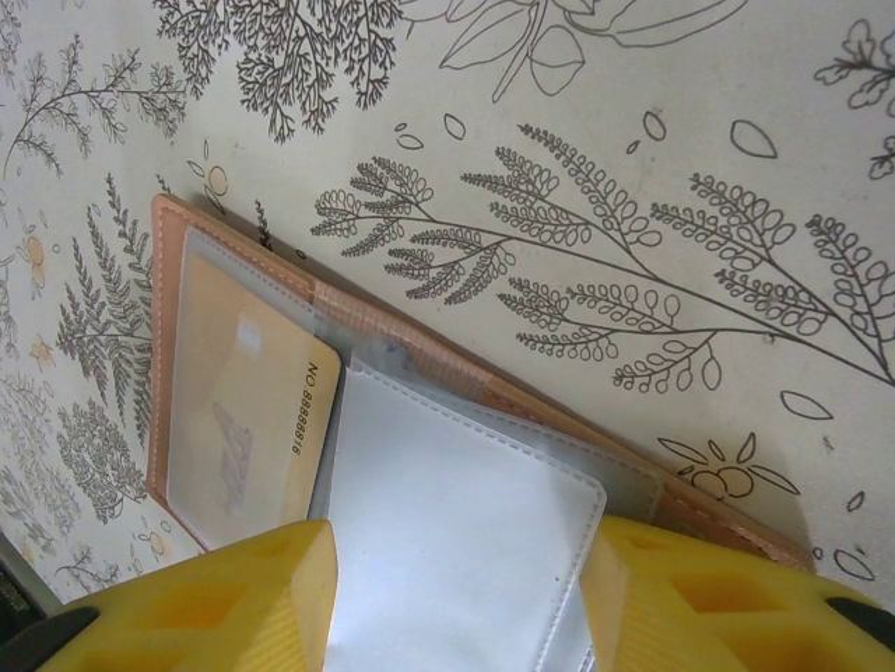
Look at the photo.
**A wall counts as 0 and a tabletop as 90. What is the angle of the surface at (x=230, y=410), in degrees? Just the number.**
87

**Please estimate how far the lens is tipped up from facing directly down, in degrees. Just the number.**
37

